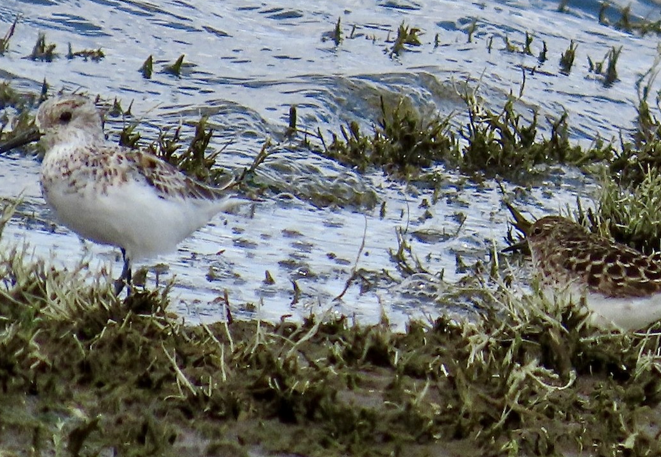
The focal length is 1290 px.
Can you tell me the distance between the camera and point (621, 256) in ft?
20.8

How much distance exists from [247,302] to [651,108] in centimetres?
635

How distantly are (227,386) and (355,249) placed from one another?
2.66 m

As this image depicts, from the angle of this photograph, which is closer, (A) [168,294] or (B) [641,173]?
(A) [168,294]

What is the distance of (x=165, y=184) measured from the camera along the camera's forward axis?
6591mm

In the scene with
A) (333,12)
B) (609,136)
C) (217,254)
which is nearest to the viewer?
(217,254)

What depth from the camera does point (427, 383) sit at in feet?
16.8

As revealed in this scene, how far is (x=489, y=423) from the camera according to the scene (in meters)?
5.09

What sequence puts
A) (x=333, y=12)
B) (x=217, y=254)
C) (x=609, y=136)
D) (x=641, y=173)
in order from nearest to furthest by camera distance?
(x=217, y=254) → (x=641, y=173) → (x=609, y=136) → (x=333, y=12)

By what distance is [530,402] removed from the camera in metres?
5.23

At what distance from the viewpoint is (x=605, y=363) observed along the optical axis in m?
5.78

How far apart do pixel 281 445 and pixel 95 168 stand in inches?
81.2

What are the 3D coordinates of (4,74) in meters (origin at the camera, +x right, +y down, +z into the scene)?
(-2.61, -1.23, 10.31)

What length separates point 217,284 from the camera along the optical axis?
692 centimetres

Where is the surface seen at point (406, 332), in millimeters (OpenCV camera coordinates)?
(365, 502, 6189)

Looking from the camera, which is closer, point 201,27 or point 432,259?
point 432,259

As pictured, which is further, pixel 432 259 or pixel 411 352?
pixel 432 259

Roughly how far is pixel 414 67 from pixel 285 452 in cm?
760

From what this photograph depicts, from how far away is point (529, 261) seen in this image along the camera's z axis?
7.60 metres

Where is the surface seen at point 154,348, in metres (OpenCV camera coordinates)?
(-0.75, 0.51, 5.52)

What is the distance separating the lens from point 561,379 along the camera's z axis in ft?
18.6

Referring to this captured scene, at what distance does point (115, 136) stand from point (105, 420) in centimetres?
477

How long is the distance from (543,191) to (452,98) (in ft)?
7.69
